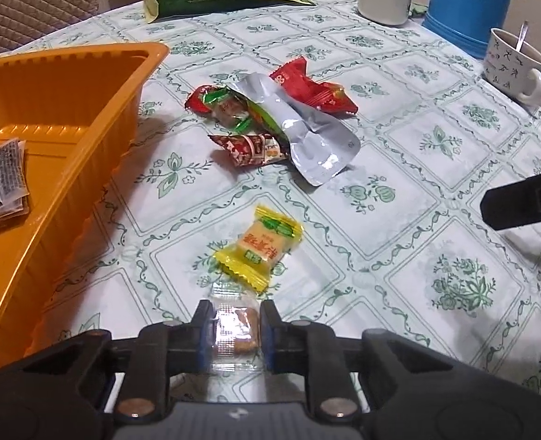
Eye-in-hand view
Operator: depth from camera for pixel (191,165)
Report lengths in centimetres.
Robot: approx. 23.2 cm
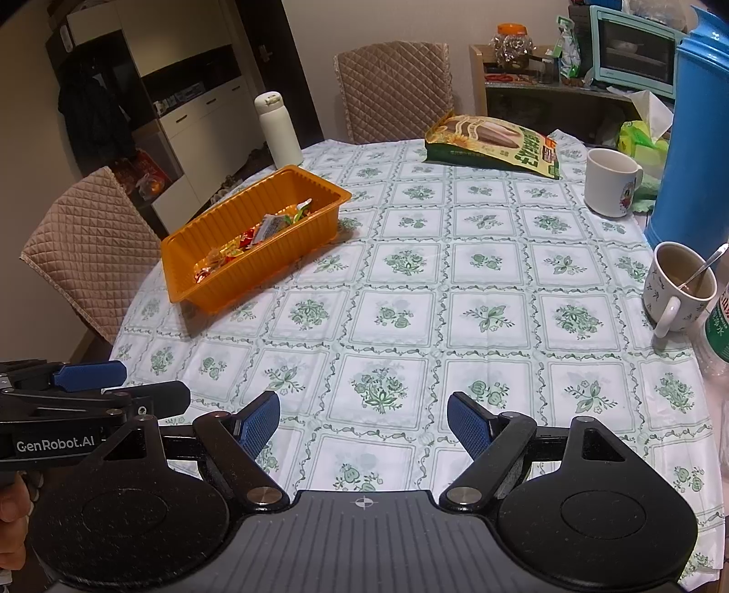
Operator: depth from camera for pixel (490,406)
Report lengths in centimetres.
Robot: approx. 27.4 cm
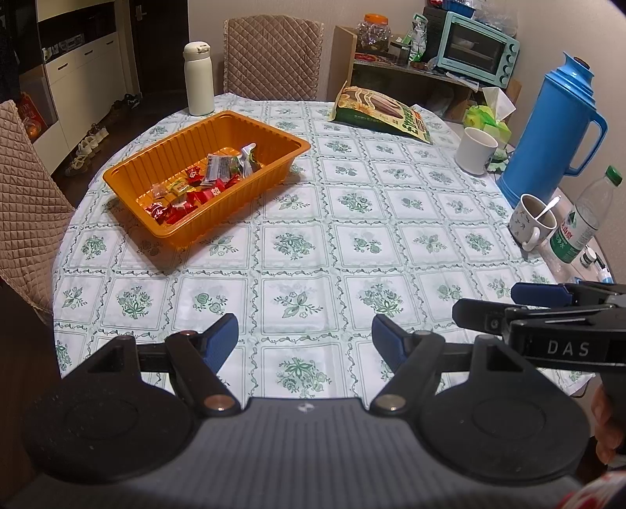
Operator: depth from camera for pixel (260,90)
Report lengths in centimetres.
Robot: approx. 118.0 cm
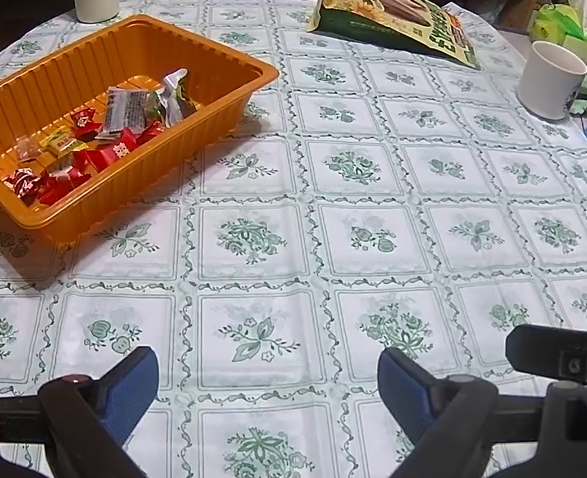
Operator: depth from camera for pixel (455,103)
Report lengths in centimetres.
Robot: approx. 55.8 cm
